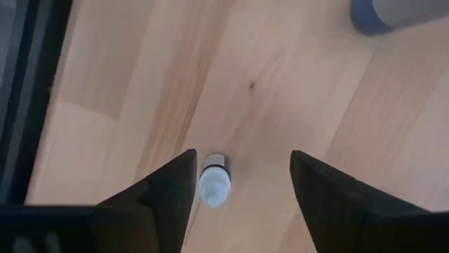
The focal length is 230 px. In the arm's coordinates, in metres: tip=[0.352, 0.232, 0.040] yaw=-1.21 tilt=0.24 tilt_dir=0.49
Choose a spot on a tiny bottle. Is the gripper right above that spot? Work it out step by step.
Tiny bottle: pixel (213, 184)
Spot straight below the gripper: (241, 144)
Gap right in the image ≈ -0.016 m
Gap up in the image ≈ -0.013 m
Image right, in the arm's axes = (cos(yaw), sin(yaw)) = (cos(-1.21), sin(-1.21)) = (0.353, -0.936)
Image up, in the arm's axes = (-sin(yaw), cos(yaw)) = (0.936, 0.353)
Move = gap right · image right + gap up · image up = -0.016 · (0.353, -0.936) + (-0.013) · (0.936, 0.353) = (-0.018, 0.010) m
Goal = tip + move = (0.352, 0.232) + (-0.018, 0.010) = (0.334, 0.242) m
Distance to move = √((-0.018)² + 0.010²) = 0.021 m
Lined up (within 0.02 m)? 0.021 ≥ 0.02, so no
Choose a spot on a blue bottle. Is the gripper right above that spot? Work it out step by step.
Blue bottle: pixel (400, 14)
Spot straight below the gripper: (241, 144)
Gap right in the image ≈ 0.077 m
Gap up in the image ≈ 0.073 m
Image right, in the arm's axes = (cos(yaw), sin(yaw)) = (cos(-1.21), sin(-1.21)) = (0.353, -0.936)
Image up, in the arm's axes = (-sin(yaw), cos(yaw)) = (0.936, 0.353)
Move = gap right · image right + gap up · image up = 0.077 · (0.353, -0.936) + 0.073 · (0.936, 0.353) = (0.096, -0.046) m
Goal = tip + move = (0.352, 0.232) + (0.096, -0.046) = (0.448, 0.186) m
Distance to move = √(0.096² + (-0.046)²) = 0.106 m
Lined up (within 0.02 m)? 0.106 ≥ 0.02, so no
